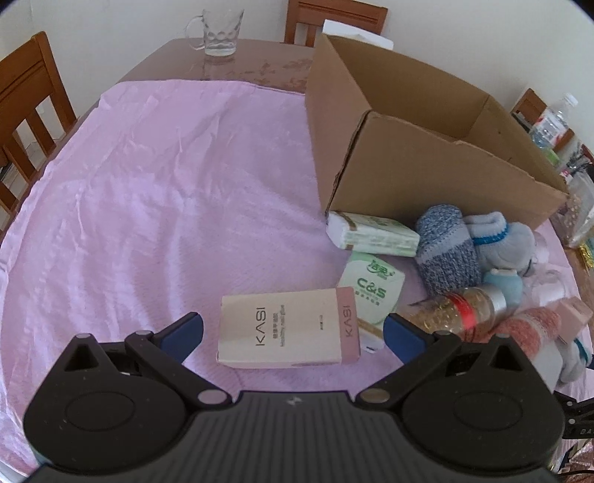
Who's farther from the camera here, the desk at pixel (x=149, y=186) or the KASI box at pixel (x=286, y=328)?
the desk
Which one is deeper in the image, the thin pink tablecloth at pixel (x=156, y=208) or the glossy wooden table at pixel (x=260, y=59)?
the glossy wooden table
